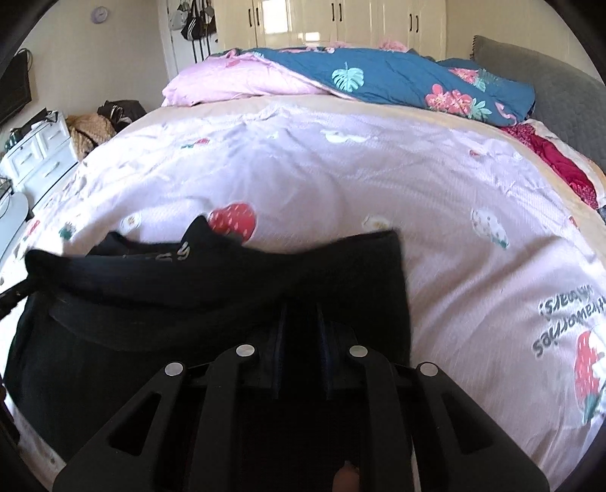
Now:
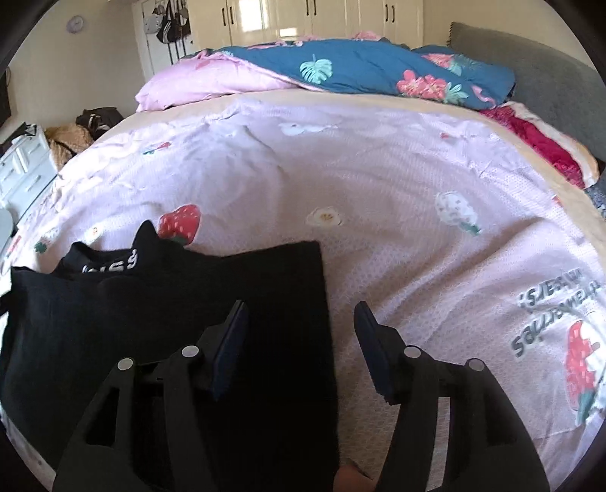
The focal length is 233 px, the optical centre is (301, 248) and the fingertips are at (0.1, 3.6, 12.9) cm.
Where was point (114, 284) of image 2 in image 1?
[163, 277]
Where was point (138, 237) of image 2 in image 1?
[189, 231]
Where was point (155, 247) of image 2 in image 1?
[211, 242]
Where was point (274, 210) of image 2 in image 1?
[330, 214]
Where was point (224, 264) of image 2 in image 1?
[292, 261]
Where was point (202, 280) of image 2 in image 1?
[270, 277]
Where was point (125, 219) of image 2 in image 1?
[167, 211]
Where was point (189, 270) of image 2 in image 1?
[253, 266]
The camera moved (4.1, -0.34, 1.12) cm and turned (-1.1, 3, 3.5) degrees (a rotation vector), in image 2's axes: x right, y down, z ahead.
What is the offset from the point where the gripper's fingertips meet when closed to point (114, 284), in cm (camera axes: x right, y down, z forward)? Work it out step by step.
In image 1: (163, 277)
Lens distortion: too large to triangulate
Depth by eye: about 15.2 cm
Right of the camera: about -16.3 cm
Down from the camera: about 3.2 cm
From the fingertips = (right, down, depth) - fingertips = (-16.3, 3.2, 15.2) - (0.1, 3.6, 12.9) = (-16.4, -0.4, 2.3) cm
Between the fingers? no
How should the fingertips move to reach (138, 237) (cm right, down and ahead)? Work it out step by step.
In image 1: (189, 231)
Lens distortion: too large to triangulate
Depth by eye: about 18.5 cm
Right of the camera: about -15.8 cm
Down from the camera: about -1.0 cm
From the fingertips = (right, down, depth) - fingertips = (-15.8, -1.0, 18.5) - (0.1, 3.6, 12.9) = (-15.9, -4.6, 5.6) cm
Between the fingers? no
